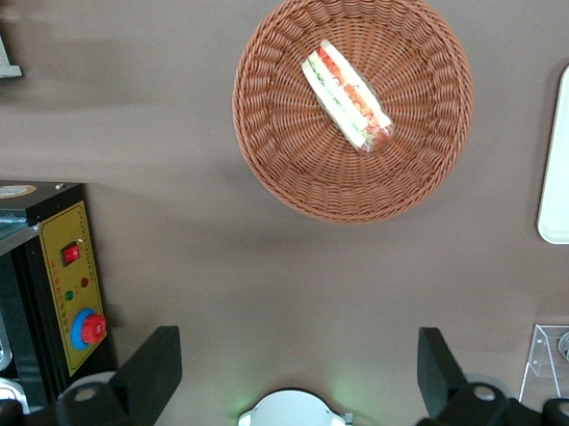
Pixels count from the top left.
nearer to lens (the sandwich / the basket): the sandwich
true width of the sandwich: 5 centimeters
